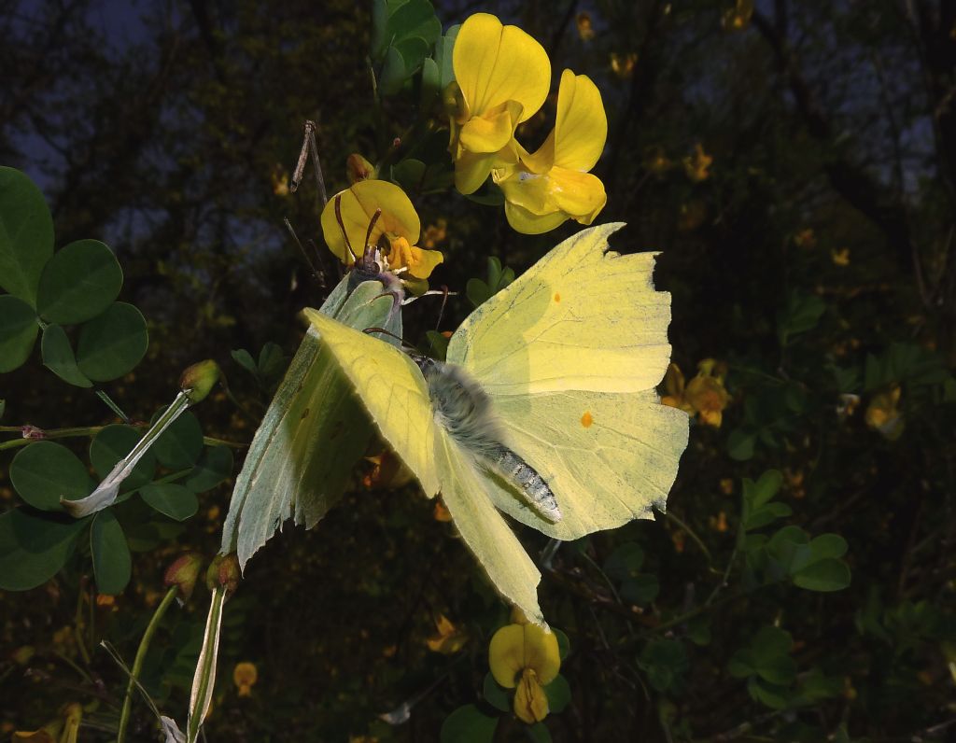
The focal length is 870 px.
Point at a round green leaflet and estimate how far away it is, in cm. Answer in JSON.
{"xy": [78, 282], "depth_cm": 10.4}
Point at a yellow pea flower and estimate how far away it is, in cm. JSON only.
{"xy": [491, 93], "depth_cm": 10.8}
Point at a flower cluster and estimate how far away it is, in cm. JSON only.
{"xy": [510, 104], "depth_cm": 10.5}
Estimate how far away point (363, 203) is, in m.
0.109
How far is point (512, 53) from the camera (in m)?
0.105
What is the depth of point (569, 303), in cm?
12.8
